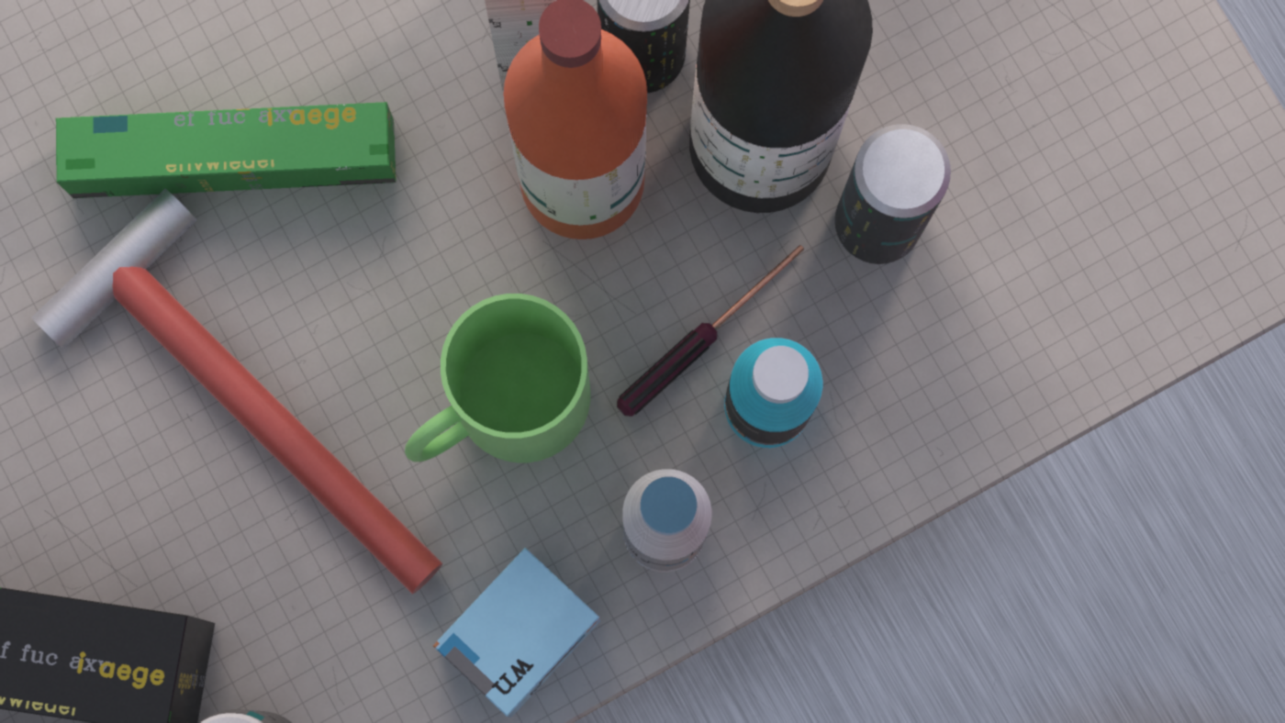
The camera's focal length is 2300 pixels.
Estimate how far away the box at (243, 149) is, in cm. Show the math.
True size ~ 19.9 cm
Endpoints: (56, 158), (394, 142)
Size in pixels = sqrt((394 - 56)**2 + (158 - 142)**2) = 338 px
Depth = focal length * true size / size in pixels = 2300 * 19.9 / 338 = 135.4 cm
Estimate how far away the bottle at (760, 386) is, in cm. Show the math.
True size ~ 5.1 cm
Endpoints: (731, 372), (813, 413)
Size in pixels = sqrt((813 - 731)**2 + (413 - 372)**2) = 92 px
Depth = focal length * true size / size in pixels = 2300 * 5.1 / 92 = 127.5 cm
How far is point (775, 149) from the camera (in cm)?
124.6
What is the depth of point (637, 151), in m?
1.26
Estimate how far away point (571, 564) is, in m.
1.36
